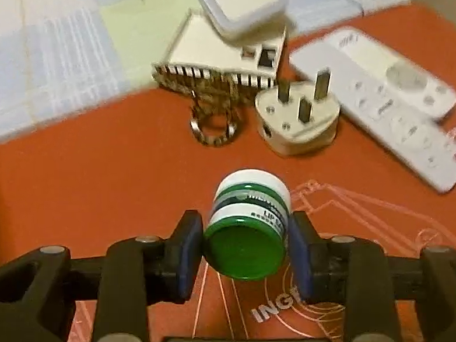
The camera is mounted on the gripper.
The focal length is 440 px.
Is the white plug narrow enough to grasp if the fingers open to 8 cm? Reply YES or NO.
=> YES.
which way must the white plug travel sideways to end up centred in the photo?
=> left
